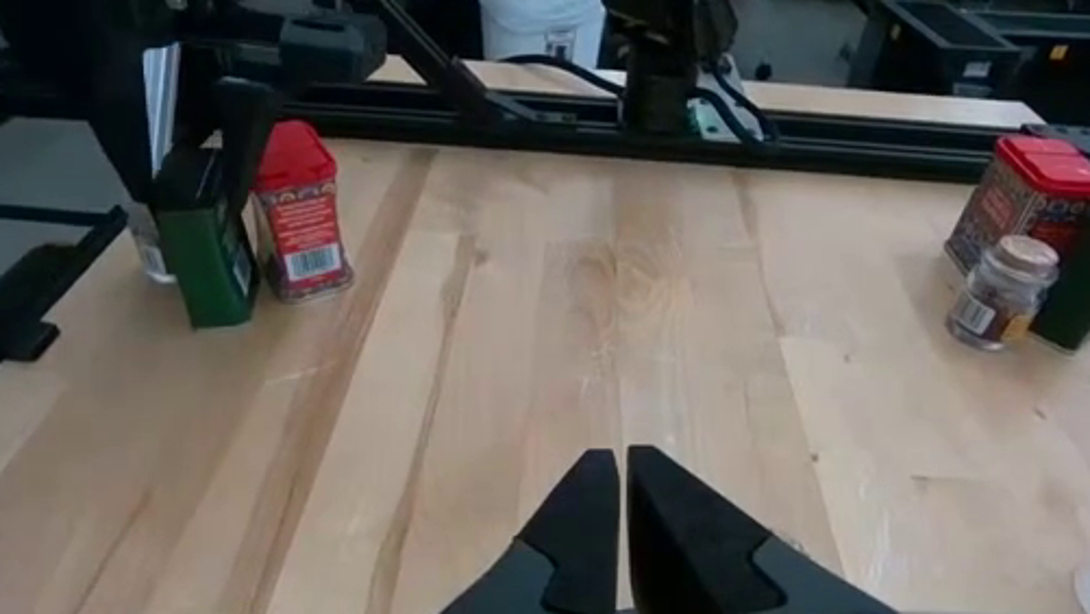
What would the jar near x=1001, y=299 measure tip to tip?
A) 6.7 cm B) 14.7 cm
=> A)
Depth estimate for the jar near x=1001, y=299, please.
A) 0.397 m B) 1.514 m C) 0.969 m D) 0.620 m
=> A)
